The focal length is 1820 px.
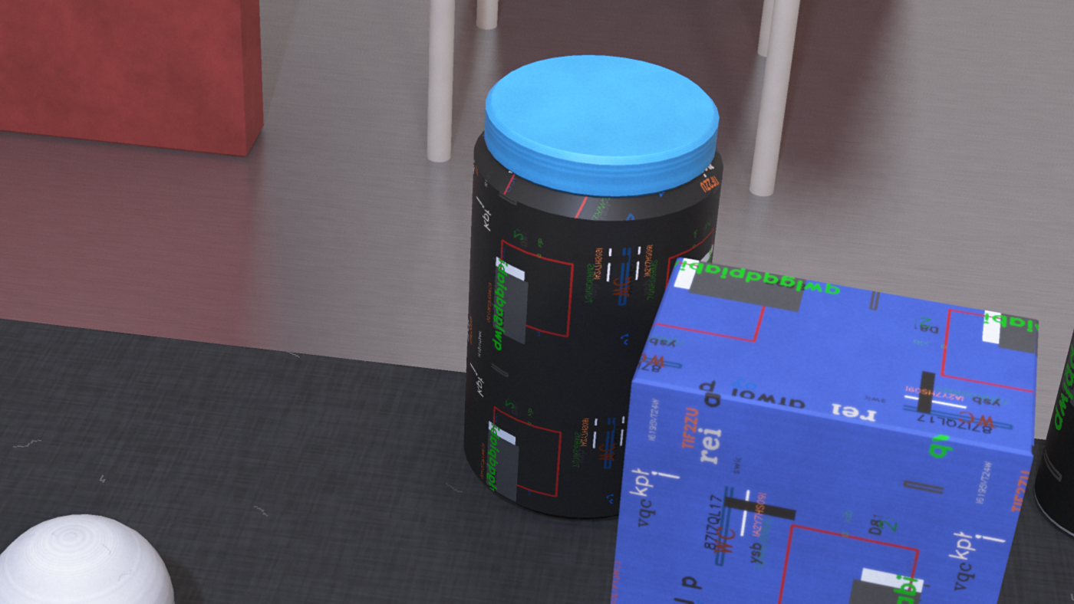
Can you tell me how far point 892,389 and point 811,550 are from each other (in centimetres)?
4.5

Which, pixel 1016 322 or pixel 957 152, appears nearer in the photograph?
pixel 1016 322

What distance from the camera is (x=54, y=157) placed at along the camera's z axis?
209.8 cm

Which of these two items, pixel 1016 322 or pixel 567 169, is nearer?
pixel 1016 322

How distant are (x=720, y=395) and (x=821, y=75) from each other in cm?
200.9

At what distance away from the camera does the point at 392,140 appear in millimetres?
2173

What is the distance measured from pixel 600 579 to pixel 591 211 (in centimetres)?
13.1

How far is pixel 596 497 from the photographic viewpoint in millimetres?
630

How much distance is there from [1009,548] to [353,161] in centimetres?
174.2

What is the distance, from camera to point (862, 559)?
0.441m

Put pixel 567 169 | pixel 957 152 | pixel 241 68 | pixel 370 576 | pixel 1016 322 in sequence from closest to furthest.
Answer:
pixel 1016 322 → pixel 567 169 → pixel 370 576 → pixel 241 68 → pixel 957 152

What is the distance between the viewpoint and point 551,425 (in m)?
0.615

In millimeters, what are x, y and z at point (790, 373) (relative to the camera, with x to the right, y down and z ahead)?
(61, 17, 435)

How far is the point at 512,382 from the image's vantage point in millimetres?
614

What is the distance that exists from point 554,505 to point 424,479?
5.3cm

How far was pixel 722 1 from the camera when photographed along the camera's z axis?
257.0cm

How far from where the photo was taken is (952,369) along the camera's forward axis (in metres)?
0.440

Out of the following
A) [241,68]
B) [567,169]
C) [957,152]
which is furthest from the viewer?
[957,152]

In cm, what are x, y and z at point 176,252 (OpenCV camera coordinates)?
(-38.3, -5.3, 193.8)

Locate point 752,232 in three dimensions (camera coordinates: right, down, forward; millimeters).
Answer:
(240, -78, 2033)

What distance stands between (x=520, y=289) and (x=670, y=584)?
0.157 metres

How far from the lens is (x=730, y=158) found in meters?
2.178

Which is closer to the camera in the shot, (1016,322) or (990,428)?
(990,428)
